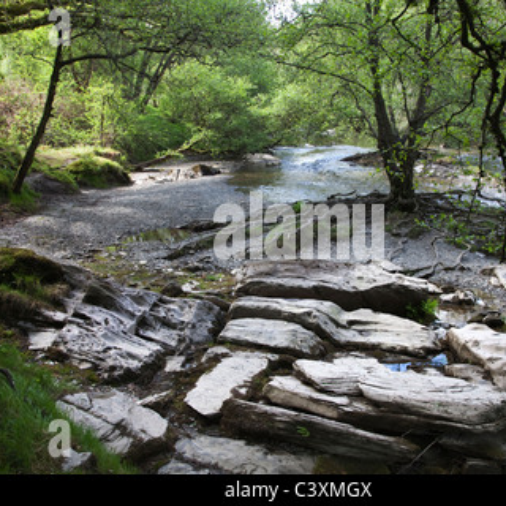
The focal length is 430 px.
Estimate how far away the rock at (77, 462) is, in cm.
313.2
